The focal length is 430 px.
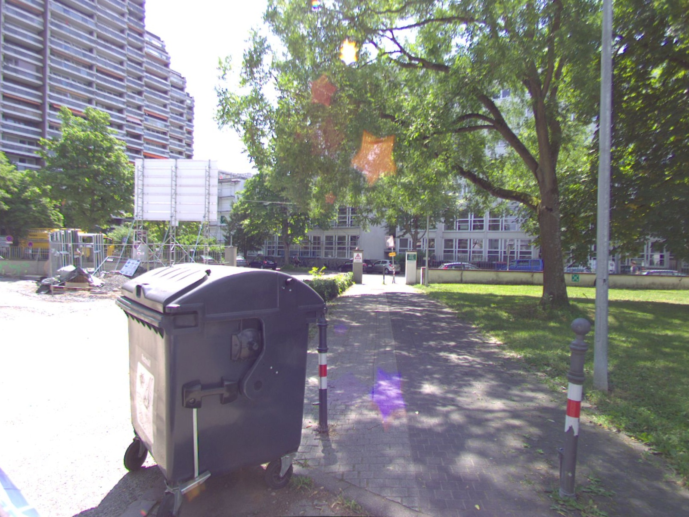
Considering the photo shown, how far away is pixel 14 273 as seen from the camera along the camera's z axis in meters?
25.7

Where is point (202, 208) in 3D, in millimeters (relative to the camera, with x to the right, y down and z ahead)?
(-8249, -2815, 24715)

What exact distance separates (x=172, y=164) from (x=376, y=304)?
18.0 meters

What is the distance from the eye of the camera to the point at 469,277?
24.1m

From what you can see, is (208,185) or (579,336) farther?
(208,185)

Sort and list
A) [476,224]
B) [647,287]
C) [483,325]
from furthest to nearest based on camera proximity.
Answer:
[476,224]
[647,287]
[483,325]

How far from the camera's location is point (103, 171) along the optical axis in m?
28.1

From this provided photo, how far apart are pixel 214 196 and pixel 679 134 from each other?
20.9 m

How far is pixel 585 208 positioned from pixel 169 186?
21.2 m

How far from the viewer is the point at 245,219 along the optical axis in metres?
48.6

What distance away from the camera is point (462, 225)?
2156 inches

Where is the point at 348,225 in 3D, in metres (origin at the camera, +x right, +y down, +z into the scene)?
(0.41, -3.93, 51.90)

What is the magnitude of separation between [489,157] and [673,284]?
16751 mm

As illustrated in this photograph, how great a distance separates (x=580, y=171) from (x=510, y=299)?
549 cm

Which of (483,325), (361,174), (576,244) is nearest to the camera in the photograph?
(483,325)

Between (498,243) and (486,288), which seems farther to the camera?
(498,243)

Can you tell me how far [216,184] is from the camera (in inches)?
971

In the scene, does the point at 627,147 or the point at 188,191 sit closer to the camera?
the point at 627,147

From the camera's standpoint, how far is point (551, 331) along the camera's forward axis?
25.9 feet

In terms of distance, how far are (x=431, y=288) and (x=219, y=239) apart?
46.6 meters

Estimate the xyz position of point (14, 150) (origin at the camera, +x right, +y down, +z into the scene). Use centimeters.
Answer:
(-4912, -1570, 6242)

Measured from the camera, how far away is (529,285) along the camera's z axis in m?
23.3

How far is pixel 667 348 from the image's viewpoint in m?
6.42
